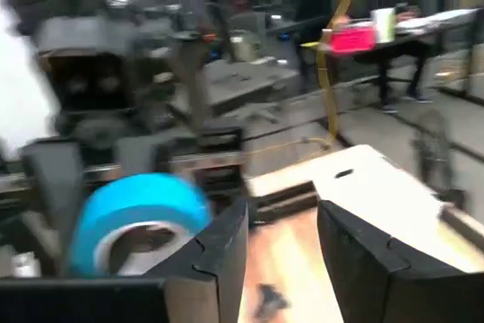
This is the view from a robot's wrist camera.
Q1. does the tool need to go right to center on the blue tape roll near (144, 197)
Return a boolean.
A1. false

